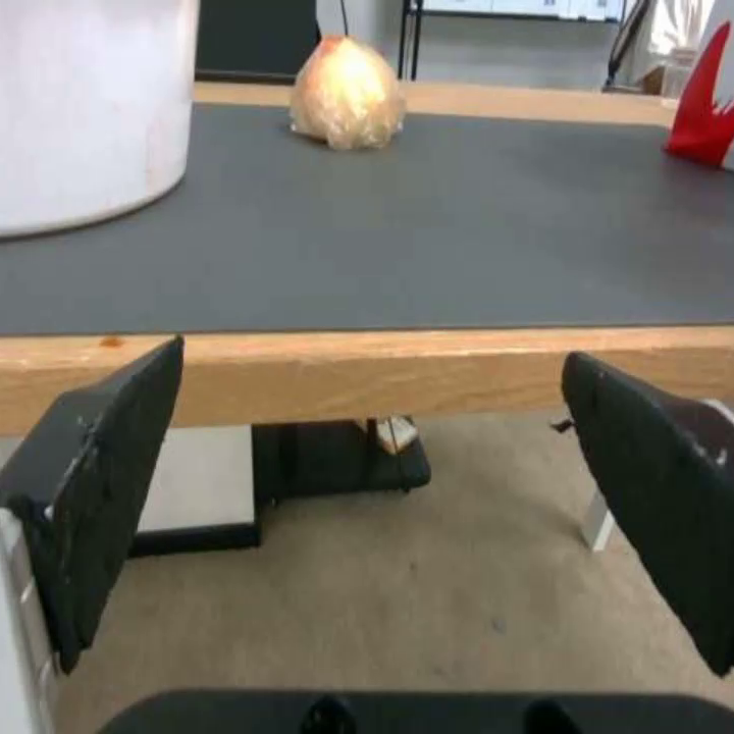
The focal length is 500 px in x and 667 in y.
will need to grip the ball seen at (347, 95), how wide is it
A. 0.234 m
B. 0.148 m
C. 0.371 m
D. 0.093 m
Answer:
D
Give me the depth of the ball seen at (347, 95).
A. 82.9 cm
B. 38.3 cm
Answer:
B
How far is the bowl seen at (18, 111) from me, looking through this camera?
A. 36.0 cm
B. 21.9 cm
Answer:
B
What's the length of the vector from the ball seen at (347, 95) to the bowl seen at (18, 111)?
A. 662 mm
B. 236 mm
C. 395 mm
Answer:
B
